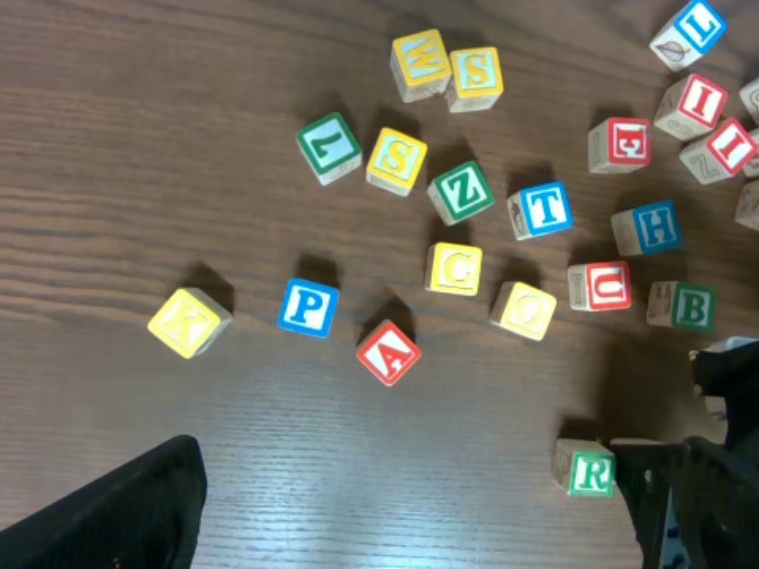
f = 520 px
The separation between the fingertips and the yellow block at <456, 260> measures 22.9 centimeters.
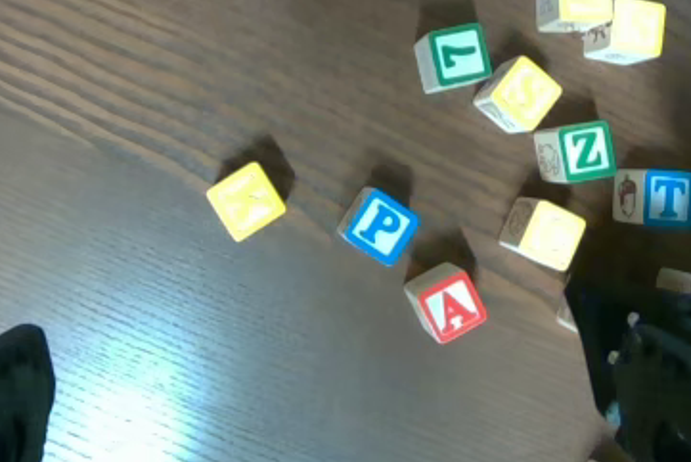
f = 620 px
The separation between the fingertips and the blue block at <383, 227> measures 23.0 centimeters.
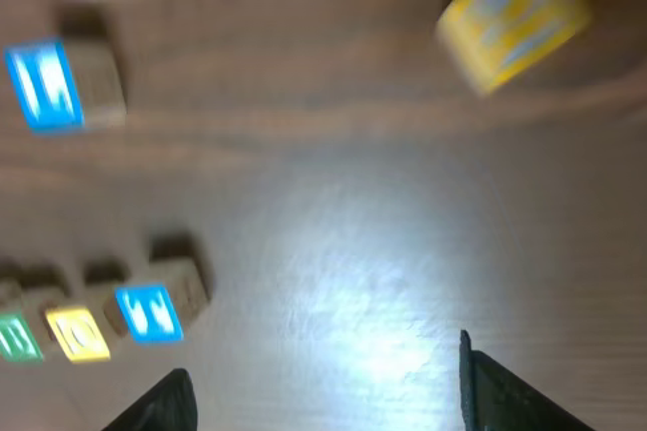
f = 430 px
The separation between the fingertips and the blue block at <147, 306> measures 13.9 centimeters.
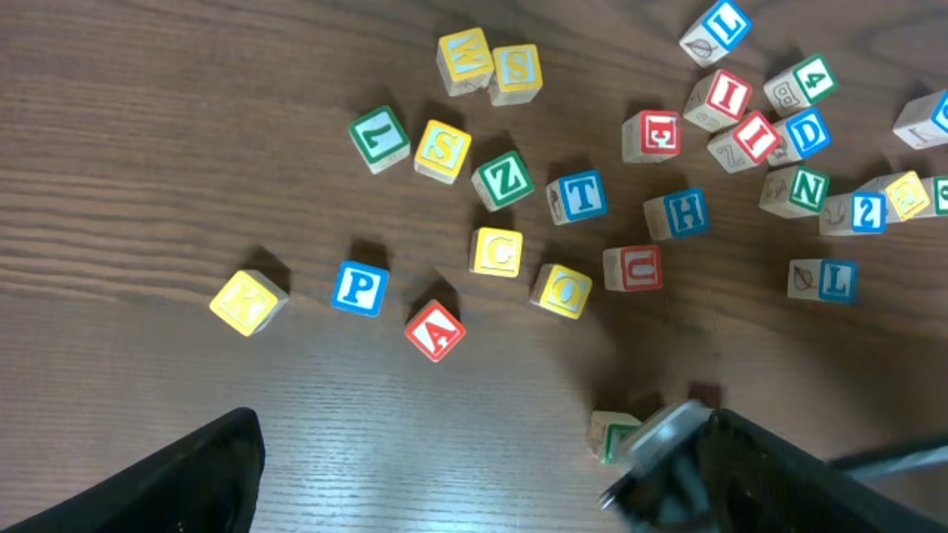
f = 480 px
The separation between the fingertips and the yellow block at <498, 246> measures 23.0 centimeters.
